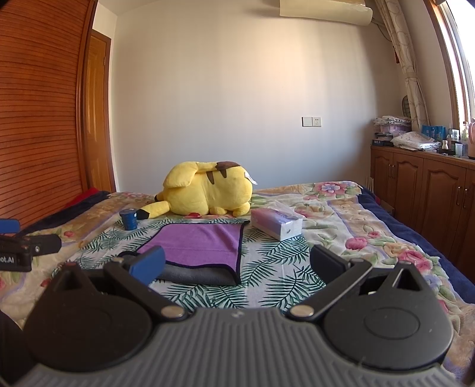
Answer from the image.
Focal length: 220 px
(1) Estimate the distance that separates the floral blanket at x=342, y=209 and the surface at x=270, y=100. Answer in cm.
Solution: 124.8 cm
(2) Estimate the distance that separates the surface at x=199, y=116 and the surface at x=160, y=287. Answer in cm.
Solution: 169.3 cm
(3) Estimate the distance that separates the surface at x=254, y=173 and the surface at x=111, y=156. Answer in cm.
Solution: 144.0 cm
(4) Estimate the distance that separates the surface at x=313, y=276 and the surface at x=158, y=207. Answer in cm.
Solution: 66.2 cm
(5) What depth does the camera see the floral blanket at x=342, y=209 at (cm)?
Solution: 88.4 cm
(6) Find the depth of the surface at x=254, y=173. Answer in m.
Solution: 1.932 m
